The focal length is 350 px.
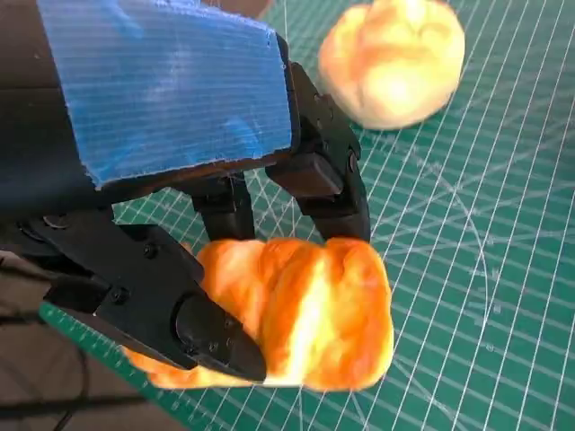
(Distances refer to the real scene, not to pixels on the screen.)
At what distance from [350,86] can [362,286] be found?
113mm

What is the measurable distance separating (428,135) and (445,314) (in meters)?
0.099

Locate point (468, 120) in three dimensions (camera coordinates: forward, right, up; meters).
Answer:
(0.193, 0.101, 0.054)

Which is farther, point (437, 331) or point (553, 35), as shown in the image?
point (553, 35)

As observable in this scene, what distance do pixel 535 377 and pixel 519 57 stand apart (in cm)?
17.8

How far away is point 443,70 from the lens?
174 millimetres

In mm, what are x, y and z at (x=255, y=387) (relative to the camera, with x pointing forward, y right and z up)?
(154, -13, -74)

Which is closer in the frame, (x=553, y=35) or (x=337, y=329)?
(x=337, y=329)

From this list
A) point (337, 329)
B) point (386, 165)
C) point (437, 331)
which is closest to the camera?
point (337, 329)

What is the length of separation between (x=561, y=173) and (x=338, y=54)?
0.126 metres

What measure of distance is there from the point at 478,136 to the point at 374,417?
0.148m

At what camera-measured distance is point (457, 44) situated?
6.90 inches

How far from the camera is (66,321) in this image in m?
0.192

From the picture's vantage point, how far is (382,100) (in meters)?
0.180

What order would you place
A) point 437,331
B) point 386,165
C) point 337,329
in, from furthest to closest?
point 386,165, point 437,331, point 337,329

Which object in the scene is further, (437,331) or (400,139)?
(400,139)

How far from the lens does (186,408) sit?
0.157 m

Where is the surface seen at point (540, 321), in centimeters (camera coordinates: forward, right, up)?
(14.1, 10.3, -4.2)

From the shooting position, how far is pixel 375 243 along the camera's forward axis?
17.2 cm

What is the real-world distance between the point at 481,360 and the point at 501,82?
0.156 meters

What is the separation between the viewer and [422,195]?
17.9 centimetres

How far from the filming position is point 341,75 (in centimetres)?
18.8

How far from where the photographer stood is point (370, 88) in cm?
17.9
